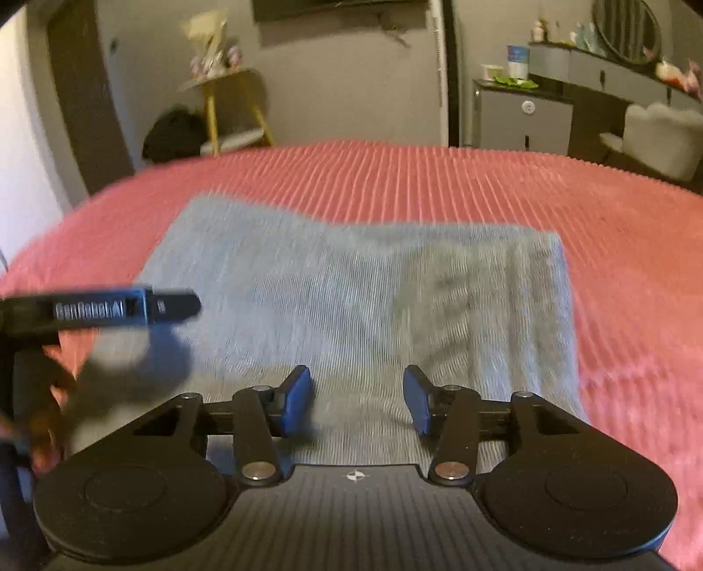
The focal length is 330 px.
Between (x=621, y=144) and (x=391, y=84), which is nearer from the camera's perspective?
(x=621, y=144)

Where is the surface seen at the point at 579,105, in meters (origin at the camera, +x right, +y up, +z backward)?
(0.916, 0.810, -0.950)

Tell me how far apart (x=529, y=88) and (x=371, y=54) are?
84.4 centimetres

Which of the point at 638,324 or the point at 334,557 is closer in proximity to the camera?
the point at 334,557

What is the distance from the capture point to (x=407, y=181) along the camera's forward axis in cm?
39.3

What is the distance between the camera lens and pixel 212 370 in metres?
0.163

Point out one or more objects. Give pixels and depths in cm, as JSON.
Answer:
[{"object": "red ribbed bedspread", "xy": [483, 185], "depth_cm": 37.6}]

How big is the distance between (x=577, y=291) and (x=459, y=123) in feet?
4.532

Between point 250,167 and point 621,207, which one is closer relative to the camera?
point 621,207

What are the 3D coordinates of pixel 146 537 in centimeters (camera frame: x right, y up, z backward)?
(-3.6, -4.0, -3.6)

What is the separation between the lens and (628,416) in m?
0.139

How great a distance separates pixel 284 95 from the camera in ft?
5.321

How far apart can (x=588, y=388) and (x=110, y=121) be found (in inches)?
128.16

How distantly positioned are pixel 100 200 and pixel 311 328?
2.532 feet

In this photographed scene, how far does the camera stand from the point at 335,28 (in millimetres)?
1300

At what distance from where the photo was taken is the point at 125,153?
6.857ft

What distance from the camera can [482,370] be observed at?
155mm

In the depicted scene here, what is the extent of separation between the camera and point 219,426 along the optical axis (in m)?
0.088
